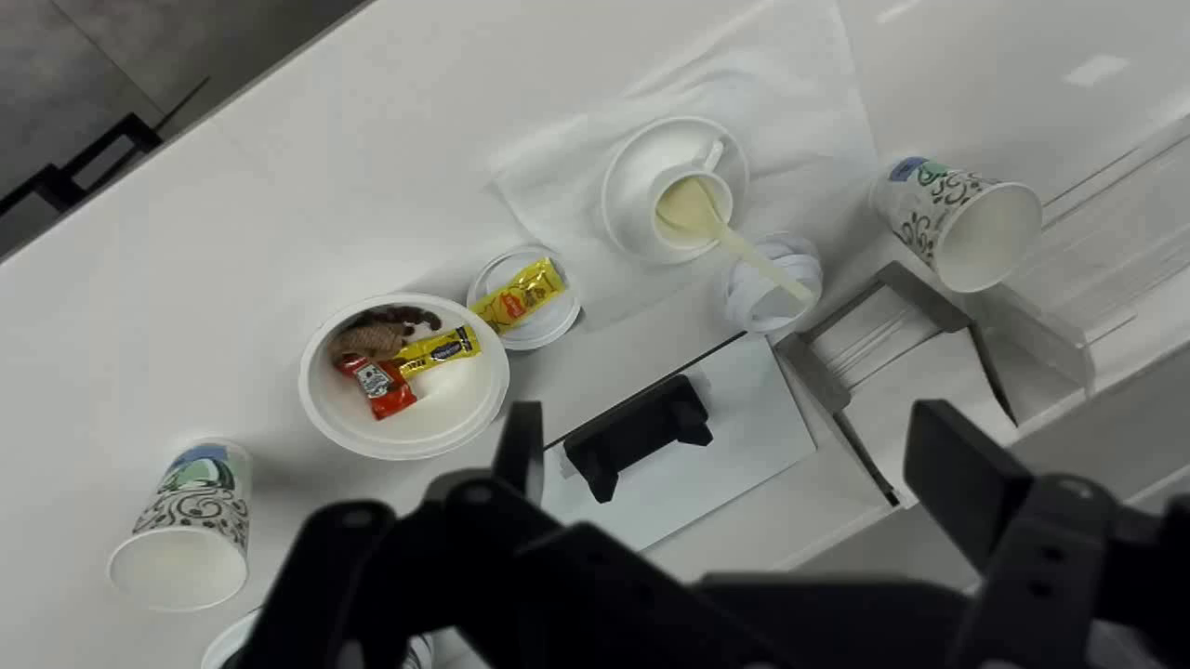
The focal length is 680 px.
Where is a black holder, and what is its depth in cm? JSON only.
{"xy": [641, 433], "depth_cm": 63.8}
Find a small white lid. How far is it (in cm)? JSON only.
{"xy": [540, 332], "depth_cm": 56.4}
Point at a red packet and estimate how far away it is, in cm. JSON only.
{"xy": [379, 385], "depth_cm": 53.5}
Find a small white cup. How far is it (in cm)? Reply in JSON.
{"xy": [687, 209], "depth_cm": 49.9}
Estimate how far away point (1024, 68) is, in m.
0.552
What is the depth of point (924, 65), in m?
0.530
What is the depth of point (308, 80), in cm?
43.7
